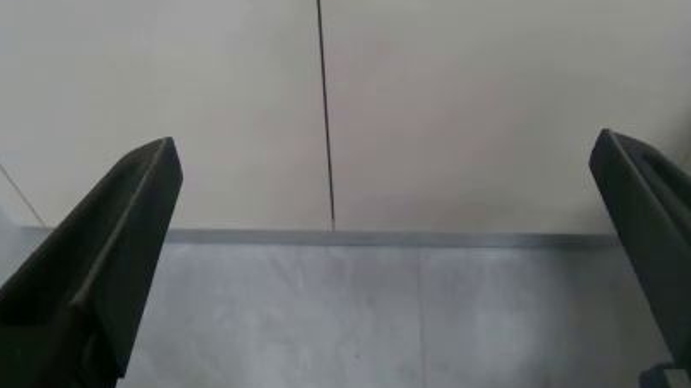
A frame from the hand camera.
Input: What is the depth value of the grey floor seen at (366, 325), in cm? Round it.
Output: 75
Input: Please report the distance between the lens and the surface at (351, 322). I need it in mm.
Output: 752
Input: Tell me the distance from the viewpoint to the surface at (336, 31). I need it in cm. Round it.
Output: 50
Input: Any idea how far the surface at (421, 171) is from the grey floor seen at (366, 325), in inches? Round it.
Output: 9
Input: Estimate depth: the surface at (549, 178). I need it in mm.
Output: 645
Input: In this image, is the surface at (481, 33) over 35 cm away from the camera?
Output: yep
